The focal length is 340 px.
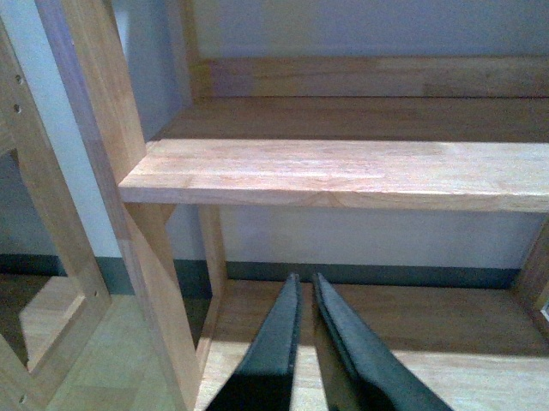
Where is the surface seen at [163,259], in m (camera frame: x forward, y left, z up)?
(0.373, 0.121, -0.056)

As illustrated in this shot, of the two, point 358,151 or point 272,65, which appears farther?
point 272,65

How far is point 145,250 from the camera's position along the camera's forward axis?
0.336 m

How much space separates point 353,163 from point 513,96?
350 millimetres

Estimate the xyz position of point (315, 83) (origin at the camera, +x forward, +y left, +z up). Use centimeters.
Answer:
(50.5, -6.1, 18.6)

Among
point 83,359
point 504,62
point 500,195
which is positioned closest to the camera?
point 500,195

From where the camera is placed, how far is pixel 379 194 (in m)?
0.270

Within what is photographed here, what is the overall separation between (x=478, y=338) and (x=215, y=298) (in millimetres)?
505

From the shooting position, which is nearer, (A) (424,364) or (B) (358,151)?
(B) (358,151)

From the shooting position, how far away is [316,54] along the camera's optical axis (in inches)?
20.24

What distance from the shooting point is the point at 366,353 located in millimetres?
65

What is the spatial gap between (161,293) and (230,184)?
0.169 meters

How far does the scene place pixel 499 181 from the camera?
282 mm

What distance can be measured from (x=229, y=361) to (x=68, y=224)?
410 millimetres

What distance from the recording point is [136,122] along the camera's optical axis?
317mm

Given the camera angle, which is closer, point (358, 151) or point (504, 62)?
point (358, 151)

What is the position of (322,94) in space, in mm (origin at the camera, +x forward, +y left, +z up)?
(513, -73, 172)

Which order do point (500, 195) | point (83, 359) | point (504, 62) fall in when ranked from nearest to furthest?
point (500, 195) → point (504, 62) → point (83, 359)

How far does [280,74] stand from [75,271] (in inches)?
22.54

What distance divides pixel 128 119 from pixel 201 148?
7.7 cm

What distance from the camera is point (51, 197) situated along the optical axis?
615mm

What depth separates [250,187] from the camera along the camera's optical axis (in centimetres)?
28.0

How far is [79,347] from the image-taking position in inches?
26.96
